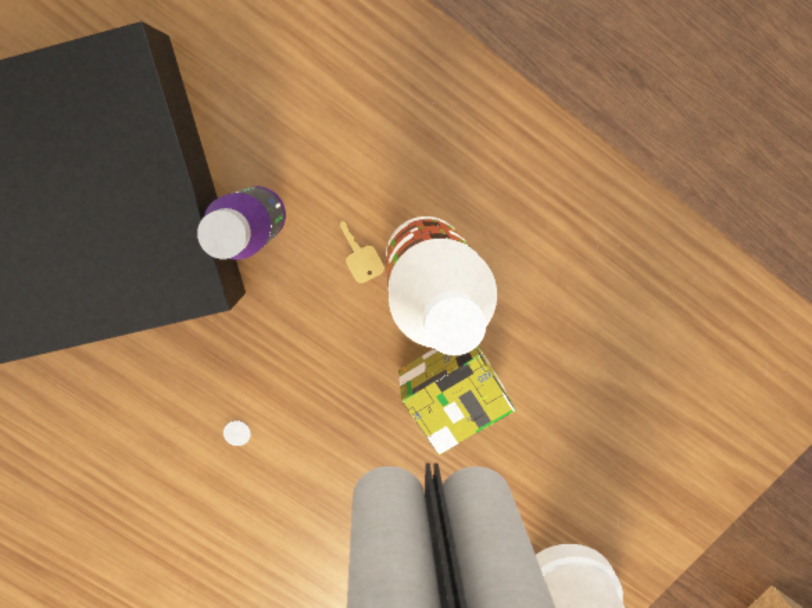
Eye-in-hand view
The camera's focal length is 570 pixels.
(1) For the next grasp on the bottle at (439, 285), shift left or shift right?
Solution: Easy: right.
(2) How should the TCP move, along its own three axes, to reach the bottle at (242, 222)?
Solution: Should be 90mm to the left, 5mm up and 264mm forward.
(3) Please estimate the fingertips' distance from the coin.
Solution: Around 437mm, I'd say.
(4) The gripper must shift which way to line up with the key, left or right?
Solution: Left for the key.
